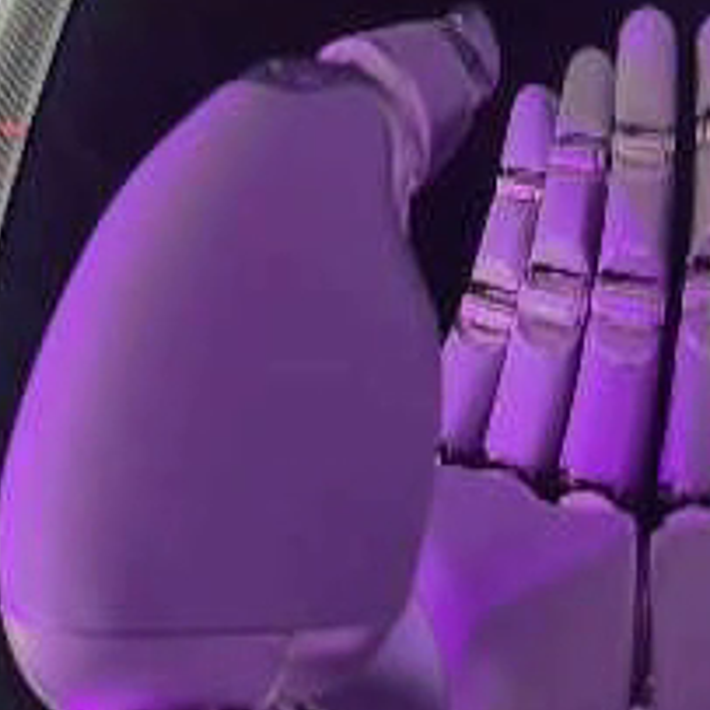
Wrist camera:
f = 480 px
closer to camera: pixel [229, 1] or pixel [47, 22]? pixel [229, 1]
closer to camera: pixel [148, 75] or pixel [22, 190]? pixel [148, 75]
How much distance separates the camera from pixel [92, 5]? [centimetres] approximately 114.7 cm
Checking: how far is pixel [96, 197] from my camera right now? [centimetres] approximately 105.9 cm
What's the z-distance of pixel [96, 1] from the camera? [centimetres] approximately 114.3 cm
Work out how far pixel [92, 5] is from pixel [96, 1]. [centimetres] approximately 1.5 cm
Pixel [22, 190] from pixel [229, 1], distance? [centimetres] approximately 82.9 cm
